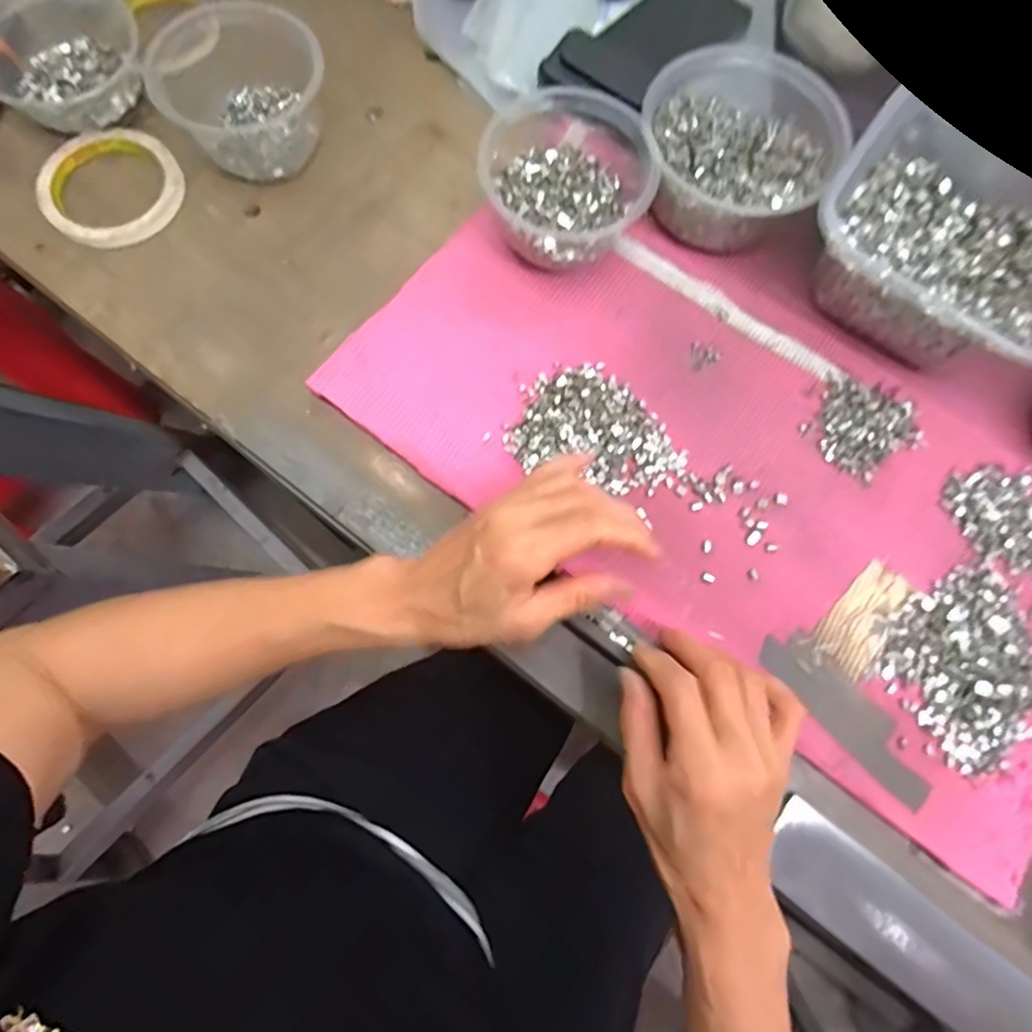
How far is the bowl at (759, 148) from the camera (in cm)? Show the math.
Edge pixels: (645, 136), (853, 136)
Real span ≈ 14.9 cm
Span in the image = 853 - 645 = 208 px
Focal length ≈ 590 px
Depth = focal length · real span / span in the image = 590 · 14.9 / 208 = 42.3 cm
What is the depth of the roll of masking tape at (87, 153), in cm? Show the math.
Edge pixels: (34, 190), (185, 190)
Real span ≈ 11.3 cm
Span in the image = 185 - 34 = 151 px
Depth = focal length · real span / span in the image = 590 · 11.3 / 151 = 44.2 cm
